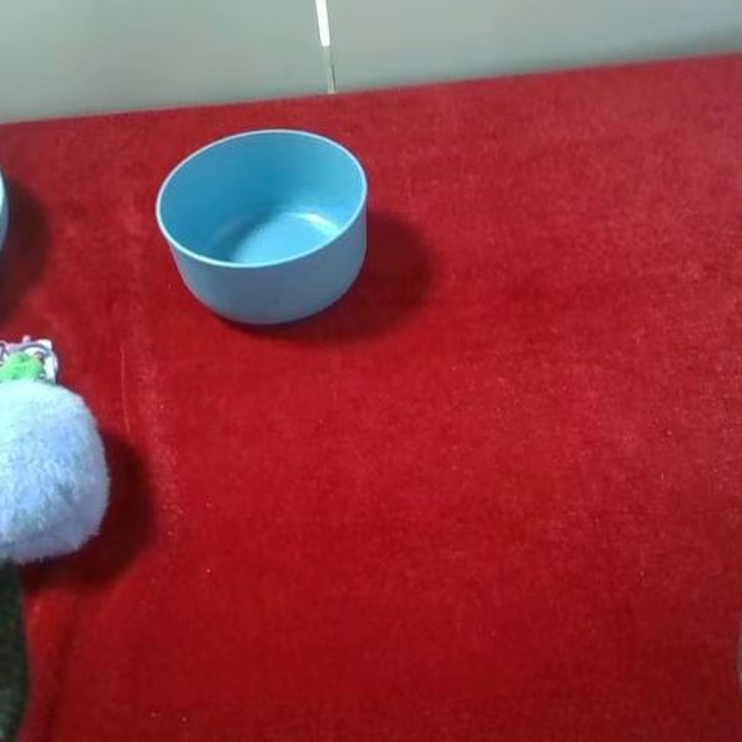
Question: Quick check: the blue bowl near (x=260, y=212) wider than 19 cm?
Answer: No.

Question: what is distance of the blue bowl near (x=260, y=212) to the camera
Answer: About 0.572 m.

